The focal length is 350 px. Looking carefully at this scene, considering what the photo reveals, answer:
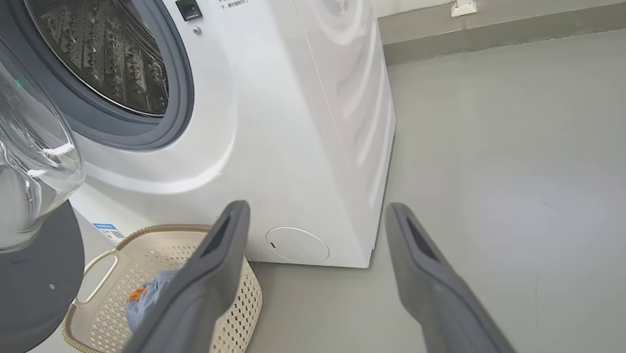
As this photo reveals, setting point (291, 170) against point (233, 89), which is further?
point (291, 170)

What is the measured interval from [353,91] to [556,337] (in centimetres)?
40.7

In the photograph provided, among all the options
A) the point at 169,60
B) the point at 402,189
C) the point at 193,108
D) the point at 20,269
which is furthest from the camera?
the point at 402,189

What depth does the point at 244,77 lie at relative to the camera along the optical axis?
359mm

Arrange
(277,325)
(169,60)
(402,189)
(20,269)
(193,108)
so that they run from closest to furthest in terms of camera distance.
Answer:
(20,269) < (169,60) < (193,108) < (277,325) < (402,189)

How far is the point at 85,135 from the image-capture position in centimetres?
53.5

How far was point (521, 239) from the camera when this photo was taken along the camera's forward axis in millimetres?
543

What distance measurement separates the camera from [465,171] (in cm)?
68.1

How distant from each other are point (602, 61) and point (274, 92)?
0.848m

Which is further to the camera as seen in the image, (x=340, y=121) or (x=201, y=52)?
(x=340, y=121)

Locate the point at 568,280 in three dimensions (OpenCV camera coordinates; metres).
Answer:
(0.344, 0.139, 0.478)

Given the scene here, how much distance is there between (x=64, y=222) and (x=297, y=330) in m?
0.357

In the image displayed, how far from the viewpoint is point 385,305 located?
0.538 m

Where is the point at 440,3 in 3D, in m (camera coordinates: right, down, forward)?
(0.414, -0.559, 1.105)

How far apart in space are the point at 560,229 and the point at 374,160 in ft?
0.979

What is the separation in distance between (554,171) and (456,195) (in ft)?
0.559

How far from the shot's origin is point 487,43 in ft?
3.196

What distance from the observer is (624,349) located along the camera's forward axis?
1.322ft

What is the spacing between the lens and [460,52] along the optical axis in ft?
3.311

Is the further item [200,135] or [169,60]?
[200,135]

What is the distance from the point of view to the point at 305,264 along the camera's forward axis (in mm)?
607

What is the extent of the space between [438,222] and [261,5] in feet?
1.537

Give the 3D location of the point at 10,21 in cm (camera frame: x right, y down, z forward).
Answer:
(-42.3, -21.6, 45.5)
